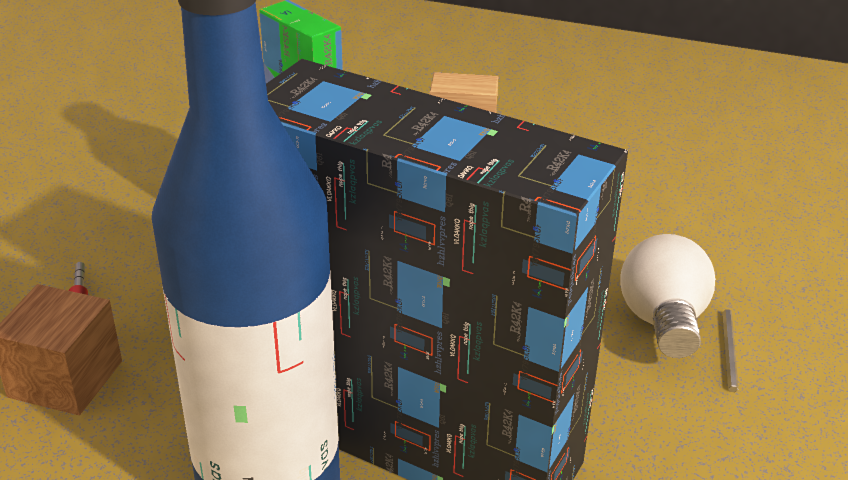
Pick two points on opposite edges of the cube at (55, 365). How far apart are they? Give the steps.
Real size ≈ 6.7 cm
Edges: (46, 406), (72, 292)
Size in pixels = √((72 − 46)² + (406 − 292)²) = 117 px
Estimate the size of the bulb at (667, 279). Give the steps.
Real size ≈ 6.2 cm
Edges: (641, 243), (697, 322)
Size in pixels = √((697 − 641)² + (322 − 243)²) = 97 px
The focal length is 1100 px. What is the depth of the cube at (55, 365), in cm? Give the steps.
Distance from the camera = focal length × real size ÷ size in pixels = 1100 × 6.7 ÷ 117 = 63.0 cm
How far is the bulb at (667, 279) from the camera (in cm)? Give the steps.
Distance from the camera = focal length × real size ÷ size in pixels = 1100 × 6.2 ÷ 97 = 70.3 cm
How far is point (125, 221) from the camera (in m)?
0.791
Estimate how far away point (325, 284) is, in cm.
49.4
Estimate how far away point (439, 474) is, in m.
0.582
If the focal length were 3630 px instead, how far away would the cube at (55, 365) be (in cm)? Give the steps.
Distance from the camera = focal length × real size ÷ size in pixels = 3630 × 6.7 ÷ 117 = 207.9 cm
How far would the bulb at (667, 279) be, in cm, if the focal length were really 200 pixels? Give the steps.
Distance from the camera = focal length × real size ÷ size in pixels = 200 × 6.2 ÷ 97 = 12.8 cm
